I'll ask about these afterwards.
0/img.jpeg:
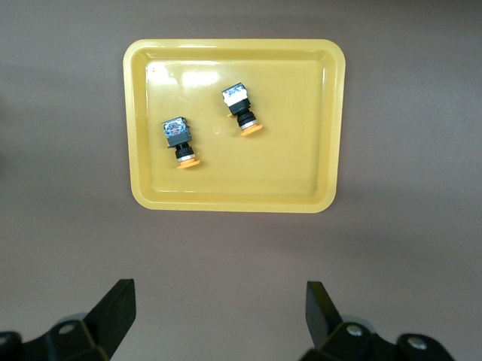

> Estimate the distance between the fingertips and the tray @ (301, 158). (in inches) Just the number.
13.9
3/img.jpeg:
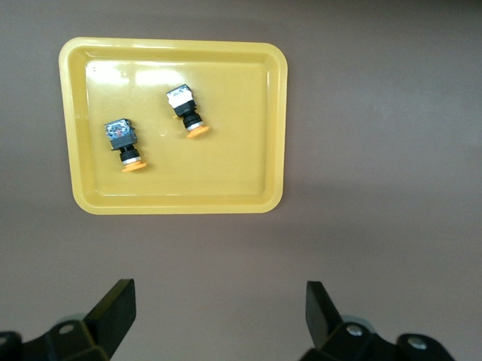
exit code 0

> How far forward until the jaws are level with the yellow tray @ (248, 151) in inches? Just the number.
13.2
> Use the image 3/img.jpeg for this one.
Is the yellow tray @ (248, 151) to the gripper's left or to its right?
right
